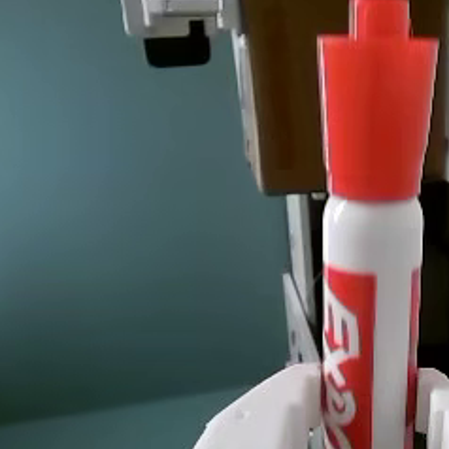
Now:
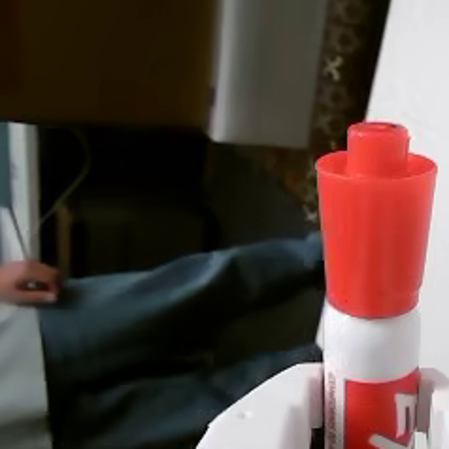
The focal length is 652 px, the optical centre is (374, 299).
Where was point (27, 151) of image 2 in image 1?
[301, 221]
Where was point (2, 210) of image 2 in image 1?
[285, 276]
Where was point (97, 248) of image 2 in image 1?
hidden
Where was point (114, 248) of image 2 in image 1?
hidden
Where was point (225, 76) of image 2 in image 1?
out of view
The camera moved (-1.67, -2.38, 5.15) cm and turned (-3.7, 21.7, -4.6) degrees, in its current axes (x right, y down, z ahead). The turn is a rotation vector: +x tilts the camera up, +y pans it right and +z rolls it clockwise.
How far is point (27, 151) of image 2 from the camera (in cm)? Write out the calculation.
Match in image 1: (301, 221)
Lens distortion: small
Corrected for the turn = (301, 221) rotated by (3.7, -21.7, 4.6) degrees = (34, 148)
Disparity in x = 34 - 27 = 7 px, too small to triangulate
Depth by eye ~ 197.2 cm
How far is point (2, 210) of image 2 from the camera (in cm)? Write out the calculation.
Match in image 1: (285, 276)
Lens distortion: small
Corrected for the turn = (285, 276) rotated by (3.7, -21.7, 4.6) degrees = (9, 208)
Disparity in x = 9 - 2 = 7 px, too small to triangulate
Depth by eye ~ 229.4 cm
